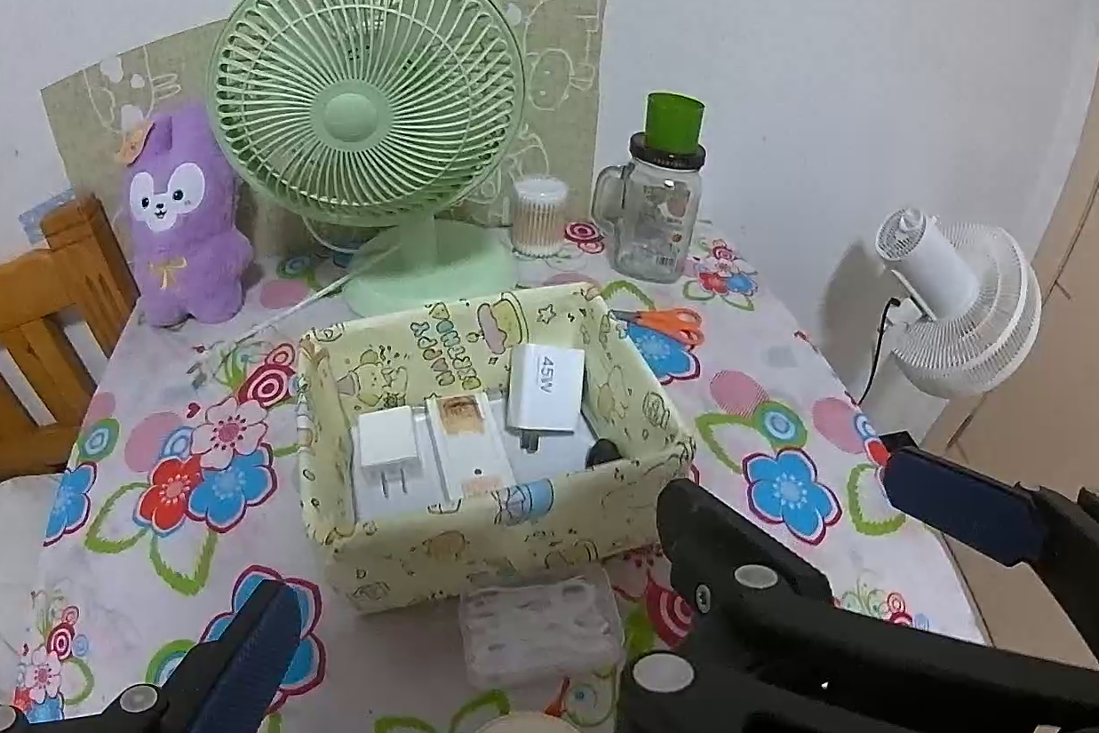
Prompt: Any idea how wide the cartoon-printed fabric box is in inches?
Response: Around 7.7 inches

Prompt: Depth reading at the cartoon-printed fabric box in inches?
Response: Around 14.2 inches

Prompt: Report the depth value at the green desk fan. Report lengths in inches.
Response: Around 10.5 inches

